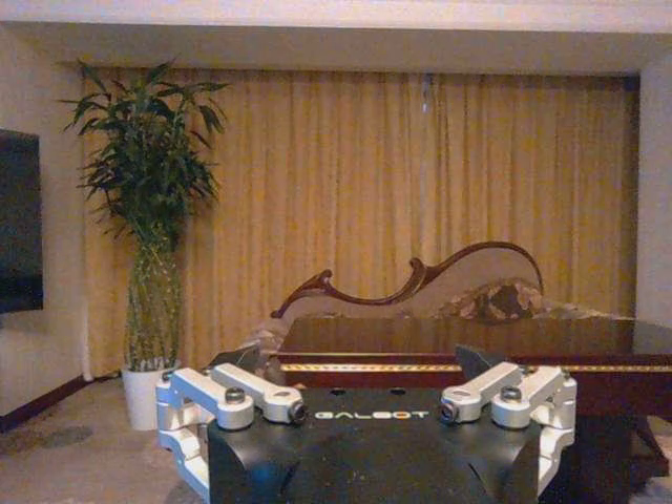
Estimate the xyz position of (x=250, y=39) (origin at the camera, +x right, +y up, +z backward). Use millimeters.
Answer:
(-516, 1295, -2445)

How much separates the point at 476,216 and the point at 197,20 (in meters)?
2.266

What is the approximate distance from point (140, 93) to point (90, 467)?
1.970 metres

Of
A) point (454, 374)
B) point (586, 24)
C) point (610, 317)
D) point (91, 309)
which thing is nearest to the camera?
point (454, 374)

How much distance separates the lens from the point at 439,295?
8.357ft

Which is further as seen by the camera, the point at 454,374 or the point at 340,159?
the point at 340,159

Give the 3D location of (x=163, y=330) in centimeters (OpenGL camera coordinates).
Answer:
(-108.4, -45.9, -256.5)

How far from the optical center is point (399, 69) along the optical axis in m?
2.966

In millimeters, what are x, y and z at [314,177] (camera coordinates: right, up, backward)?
(-170, 590, -3094)

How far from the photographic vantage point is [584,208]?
3.166 meters

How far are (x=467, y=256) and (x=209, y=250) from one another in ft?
6.053

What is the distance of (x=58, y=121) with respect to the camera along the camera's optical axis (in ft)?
9.029

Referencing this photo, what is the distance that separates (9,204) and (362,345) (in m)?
2.082

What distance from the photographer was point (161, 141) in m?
2.363

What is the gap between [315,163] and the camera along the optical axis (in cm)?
309.1

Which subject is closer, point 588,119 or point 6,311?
point 6,311

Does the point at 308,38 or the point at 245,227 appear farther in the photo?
the point at 245,227

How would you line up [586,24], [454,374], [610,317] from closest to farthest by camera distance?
[454,374], [610,317], [586,24]

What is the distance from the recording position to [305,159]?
308.8 cm

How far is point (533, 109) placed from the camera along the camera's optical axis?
3.146 m

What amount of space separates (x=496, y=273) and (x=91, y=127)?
98.47 inches

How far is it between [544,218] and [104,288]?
336.9cm

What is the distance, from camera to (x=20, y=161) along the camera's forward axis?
2.139 metres
